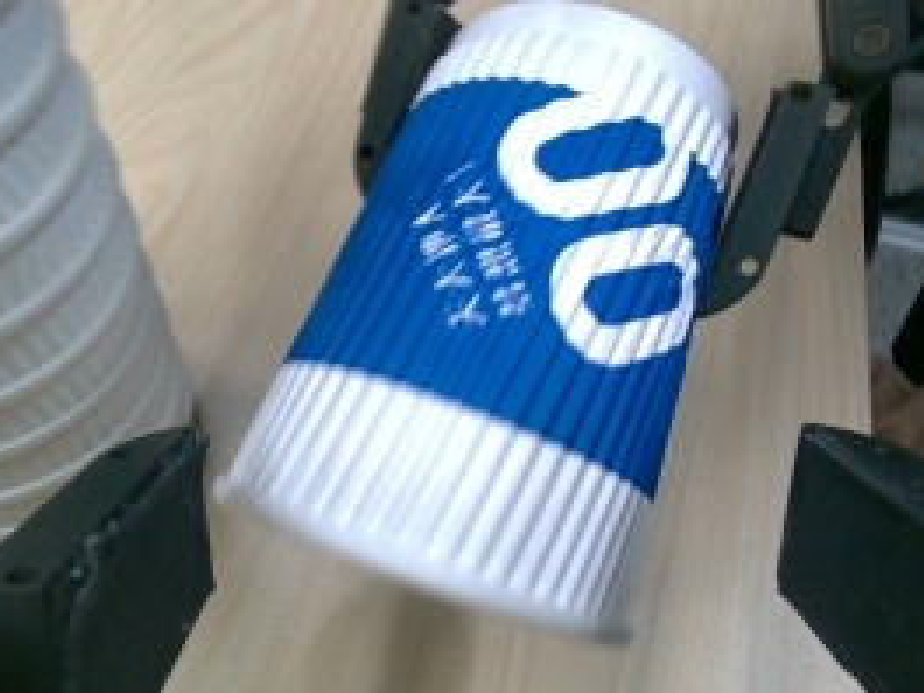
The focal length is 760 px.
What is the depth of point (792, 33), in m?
0.331
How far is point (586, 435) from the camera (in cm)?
10.5
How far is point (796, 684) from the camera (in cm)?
18.0
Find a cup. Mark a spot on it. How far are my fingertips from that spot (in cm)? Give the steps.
Where the fingertips would meet: pixel (485, 470), depth ≈ 11.4 cm
Cup: pixel (453, 449), depth ≈ 10.1 cm
Ahead = object depth − fingertip depth = 10.1 − 11.4 = -1.3 cm
Right of the fingertips ≈ -0.5 cm
Down from the fingertips ≈ -0.4 cm
Distance = √(ahead² + right² + down²) = √((-1.3)² + (-0.5)² + (-0.4)²) = 1.4 cm
